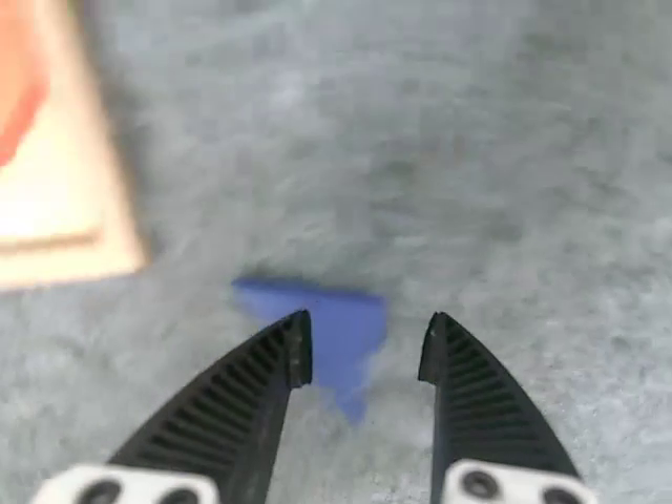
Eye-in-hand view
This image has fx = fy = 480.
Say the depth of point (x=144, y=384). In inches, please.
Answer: 6.6
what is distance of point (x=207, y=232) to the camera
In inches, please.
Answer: 6.0
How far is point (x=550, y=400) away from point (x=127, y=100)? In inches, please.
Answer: 7.1
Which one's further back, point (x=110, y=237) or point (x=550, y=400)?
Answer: point (x=550, y=400)
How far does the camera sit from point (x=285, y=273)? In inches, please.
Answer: 6.2
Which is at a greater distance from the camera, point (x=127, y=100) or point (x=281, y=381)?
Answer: point (x=127, y=100)
